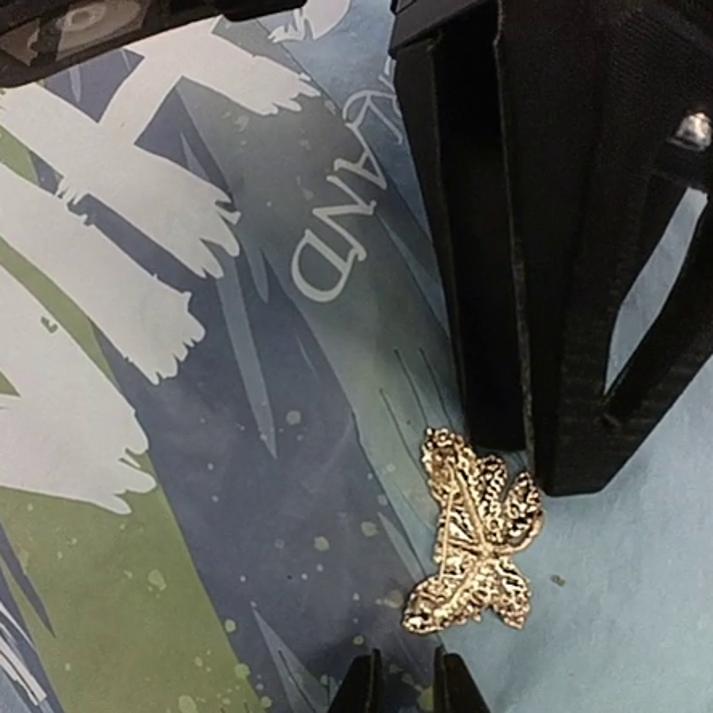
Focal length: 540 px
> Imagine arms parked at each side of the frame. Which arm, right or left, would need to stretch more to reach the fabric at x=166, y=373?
Right
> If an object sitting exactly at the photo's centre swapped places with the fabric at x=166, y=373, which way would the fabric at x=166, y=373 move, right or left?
Right
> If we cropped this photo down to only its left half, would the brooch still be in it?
No
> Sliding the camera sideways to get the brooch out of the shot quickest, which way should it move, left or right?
Left
